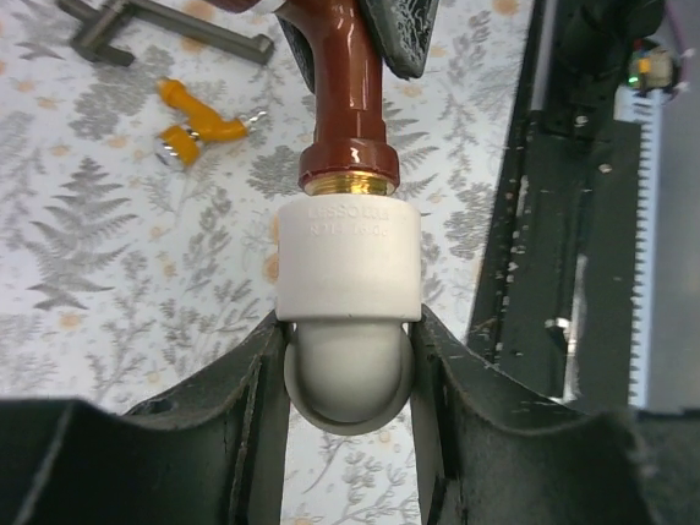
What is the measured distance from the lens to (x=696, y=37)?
1.654ft

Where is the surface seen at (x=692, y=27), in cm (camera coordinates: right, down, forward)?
(37.5, -25.7, 50.8)

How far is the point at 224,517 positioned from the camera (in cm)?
6.9

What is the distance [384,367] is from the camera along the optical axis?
113 mm

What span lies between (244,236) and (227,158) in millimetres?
86

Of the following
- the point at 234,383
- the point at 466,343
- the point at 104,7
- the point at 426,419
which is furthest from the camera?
the point at 104,7

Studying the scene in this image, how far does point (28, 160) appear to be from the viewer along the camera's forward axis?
1.575 ft

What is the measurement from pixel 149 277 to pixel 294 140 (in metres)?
0.190

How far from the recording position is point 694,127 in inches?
18.56

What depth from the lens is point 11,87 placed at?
1.667ft

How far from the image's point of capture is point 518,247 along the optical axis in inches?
17.25

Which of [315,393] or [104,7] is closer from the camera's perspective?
[315,393]

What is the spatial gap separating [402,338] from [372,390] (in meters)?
0.015

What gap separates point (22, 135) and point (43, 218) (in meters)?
0.101

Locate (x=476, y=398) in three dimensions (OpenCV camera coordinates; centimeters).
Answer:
(2.0, 2.2, 7.7)

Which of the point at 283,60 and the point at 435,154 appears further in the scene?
the point at 283,60

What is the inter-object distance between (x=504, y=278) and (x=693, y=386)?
178 millimetres

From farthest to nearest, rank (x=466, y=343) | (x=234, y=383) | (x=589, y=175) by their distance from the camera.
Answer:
1. (x=589, y=175)
2. (x=466, y=343)
3. (x=234, y=383)

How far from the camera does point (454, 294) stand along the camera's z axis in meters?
0.428

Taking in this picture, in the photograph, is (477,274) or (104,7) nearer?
(477,274)

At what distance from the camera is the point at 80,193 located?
468 millimetres

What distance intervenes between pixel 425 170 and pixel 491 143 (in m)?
0.074

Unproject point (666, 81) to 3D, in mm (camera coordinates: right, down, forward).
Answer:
(330, -189, 486)
